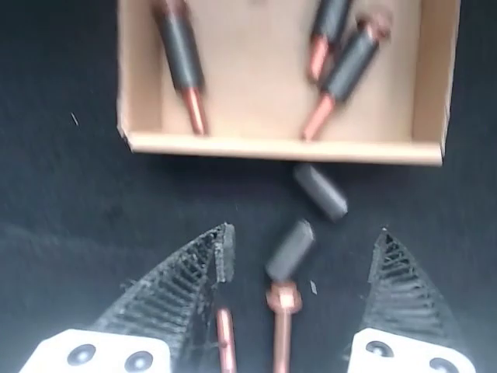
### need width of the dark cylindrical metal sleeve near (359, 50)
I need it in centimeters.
1.5 centimeters.

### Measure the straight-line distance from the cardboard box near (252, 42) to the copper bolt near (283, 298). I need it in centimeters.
15.1 centimeters.

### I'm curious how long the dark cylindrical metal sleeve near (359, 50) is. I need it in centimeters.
3.7 centimeters.

